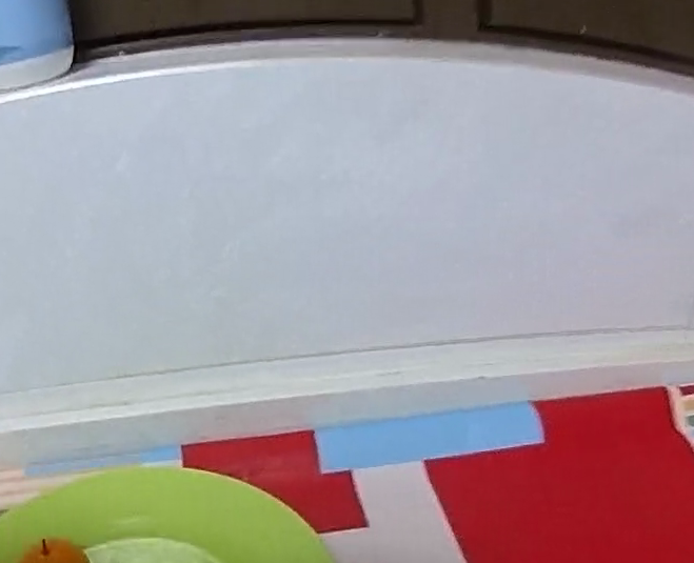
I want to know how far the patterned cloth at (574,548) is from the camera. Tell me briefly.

Its depth is about 33.7 centimeters.

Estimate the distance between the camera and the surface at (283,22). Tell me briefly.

It's about 38.7 centimeters away.

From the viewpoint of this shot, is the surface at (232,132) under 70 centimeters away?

yes

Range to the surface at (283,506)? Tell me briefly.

33.4 centimeters or so.

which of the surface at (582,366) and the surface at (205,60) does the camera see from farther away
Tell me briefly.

The surface at (582,366) is further away.

